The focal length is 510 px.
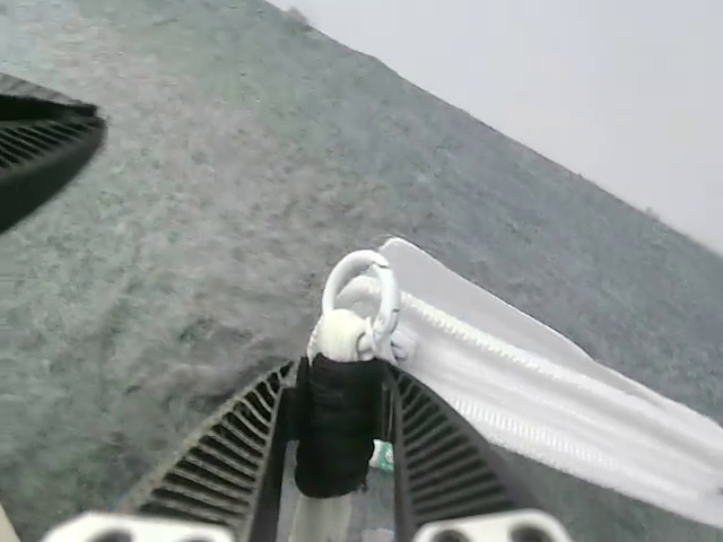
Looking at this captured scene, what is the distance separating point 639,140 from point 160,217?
1.329 ft

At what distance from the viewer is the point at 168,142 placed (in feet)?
1.312

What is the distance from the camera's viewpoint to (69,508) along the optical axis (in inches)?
8.90

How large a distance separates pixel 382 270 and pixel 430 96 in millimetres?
432

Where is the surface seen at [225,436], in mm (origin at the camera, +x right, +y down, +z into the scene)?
(-28, 31, 96)

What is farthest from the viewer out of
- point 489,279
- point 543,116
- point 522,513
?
point 543,116

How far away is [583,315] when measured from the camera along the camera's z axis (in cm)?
38.4

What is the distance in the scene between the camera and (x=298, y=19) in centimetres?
57.9

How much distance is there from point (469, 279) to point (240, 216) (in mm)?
173

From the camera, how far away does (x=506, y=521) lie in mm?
74

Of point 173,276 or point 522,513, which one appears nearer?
point 522,513

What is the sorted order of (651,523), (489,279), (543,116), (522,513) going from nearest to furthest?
(522,513) → (651,523) → (489,279) → (543,116)

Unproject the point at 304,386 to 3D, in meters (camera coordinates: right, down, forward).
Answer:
(-0.016, 0.027, 0.120)

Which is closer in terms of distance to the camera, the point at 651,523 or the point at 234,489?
the point at 234,489

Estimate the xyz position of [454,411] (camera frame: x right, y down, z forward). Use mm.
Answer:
(17, 29, 104)

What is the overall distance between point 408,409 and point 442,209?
0.322m

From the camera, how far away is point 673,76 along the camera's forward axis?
41.2 cm

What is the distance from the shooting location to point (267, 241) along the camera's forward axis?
33.6 cm

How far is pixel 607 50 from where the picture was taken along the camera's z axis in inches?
16.92

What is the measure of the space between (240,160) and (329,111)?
0.114 meters

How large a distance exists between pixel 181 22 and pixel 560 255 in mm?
437

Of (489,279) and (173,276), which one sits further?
(489,279)

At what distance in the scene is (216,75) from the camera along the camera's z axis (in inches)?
18.62
